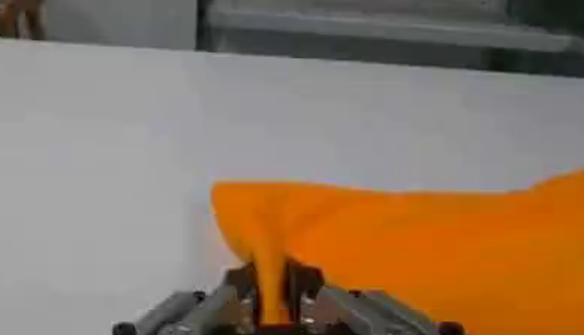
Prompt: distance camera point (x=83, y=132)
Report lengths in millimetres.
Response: 315

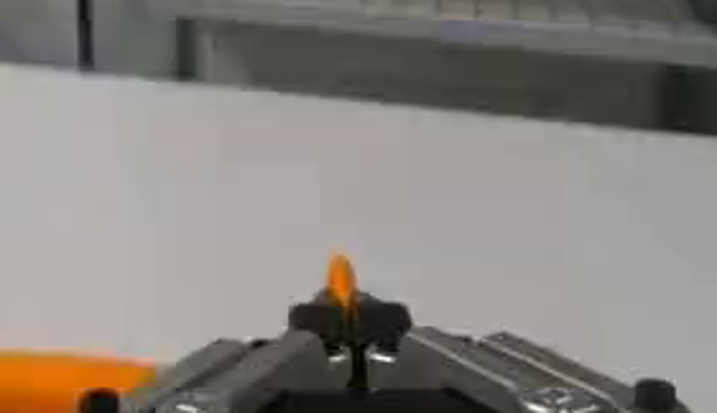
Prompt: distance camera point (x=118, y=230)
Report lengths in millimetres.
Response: 432

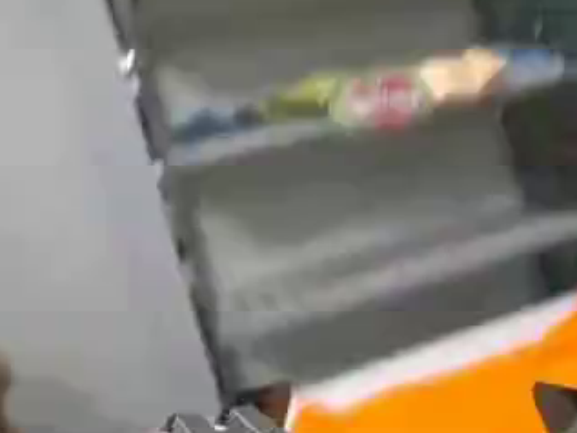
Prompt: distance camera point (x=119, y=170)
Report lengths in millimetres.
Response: 1469

